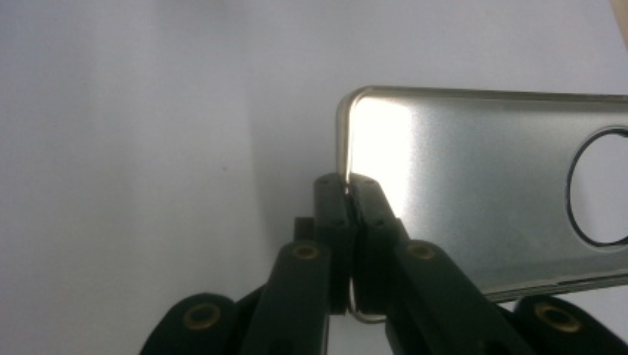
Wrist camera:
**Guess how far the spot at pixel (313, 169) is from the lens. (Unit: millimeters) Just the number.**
157

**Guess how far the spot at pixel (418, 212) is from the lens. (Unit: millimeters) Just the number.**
102

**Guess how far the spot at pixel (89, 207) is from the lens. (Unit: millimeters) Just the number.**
123

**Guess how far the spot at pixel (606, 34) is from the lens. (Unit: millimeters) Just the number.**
280

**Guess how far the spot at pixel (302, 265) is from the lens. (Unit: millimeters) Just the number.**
63

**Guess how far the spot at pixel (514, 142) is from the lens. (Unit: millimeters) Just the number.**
105

